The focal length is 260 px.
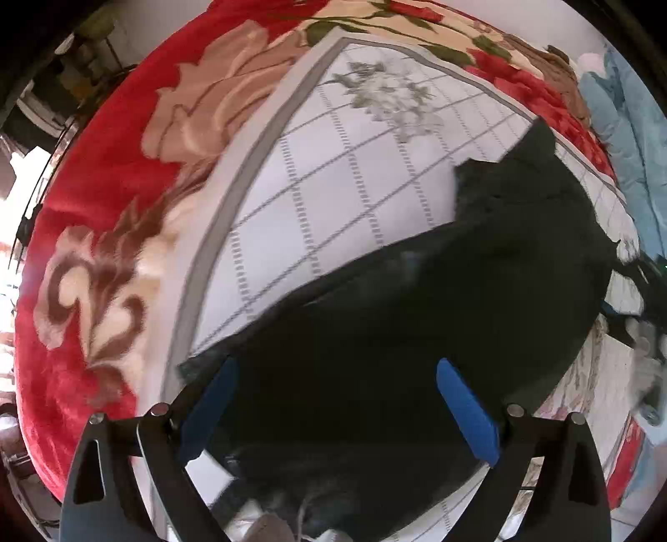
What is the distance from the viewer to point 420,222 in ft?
0.687

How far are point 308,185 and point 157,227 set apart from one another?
14.4cm

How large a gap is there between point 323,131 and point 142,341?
0.257 m

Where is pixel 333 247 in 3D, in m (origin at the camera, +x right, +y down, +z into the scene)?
(-0.002, -0.025, 0.197)

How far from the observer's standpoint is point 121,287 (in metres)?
0.171

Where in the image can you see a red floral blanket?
(104, 175)

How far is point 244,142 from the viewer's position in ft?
0.685

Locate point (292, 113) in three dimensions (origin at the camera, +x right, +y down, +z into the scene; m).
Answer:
(-0.045, -0.174, 0.221)

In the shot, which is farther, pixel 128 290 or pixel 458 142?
pixel 458 142

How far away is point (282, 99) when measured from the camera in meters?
0.224

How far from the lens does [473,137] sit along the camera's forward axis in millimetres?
242

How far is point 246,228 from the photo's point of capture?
0.633 feet

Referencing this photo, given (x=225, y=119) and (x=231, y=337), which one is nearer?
(x=231, y=337)

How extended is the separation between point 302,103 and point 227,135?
88mm

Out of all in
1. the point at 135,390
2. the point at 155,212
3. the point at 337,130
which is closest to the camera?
the point at 135,390

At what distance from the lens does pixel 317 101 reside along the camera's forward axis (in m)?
0.227

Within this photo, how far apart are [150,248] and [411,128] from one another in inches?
11.28

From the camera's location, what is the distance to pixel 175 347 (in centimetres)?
17.0
